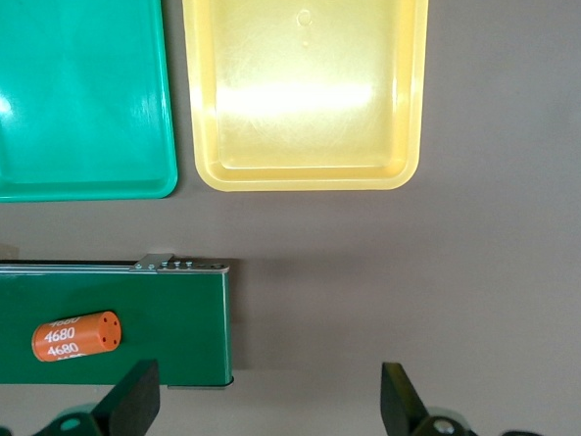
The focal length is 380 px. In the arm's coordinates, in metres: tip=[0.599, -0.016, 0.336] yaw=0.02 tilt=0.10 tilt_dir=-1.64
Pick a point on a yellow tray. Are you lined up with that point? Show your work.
Yellow tray: at (307, 104)
Going straight down, the gripper lands at: (289, 225)
Error right in the image: about 0.024 m
Error up in the image: about 0.149 m
Image right, in the arm's axes = (cos(yaw), sin(yaw)) = (cos(0.02), sin(0.02)) = (1.000, 0.020)
Image up, in the arm's axes = (-sin(yaw), cos(yaw)) = (-0.020, 1.000)
Move = error right * image right + error up * image up = 0.024 * (1.000, 0.020) + 0.149 * (-0.020, 1.000) = (0.021, 0.149) m
Target = tip + move = (0.599, -0.016) + (0.021, 0.149) = (0.620, 0.133) m
Length of the move = sqrt(0.021^2 + 0.149^2) = 0.150 m
Lined up (within 0.02 m)? 0.150 >= 0.02, so no
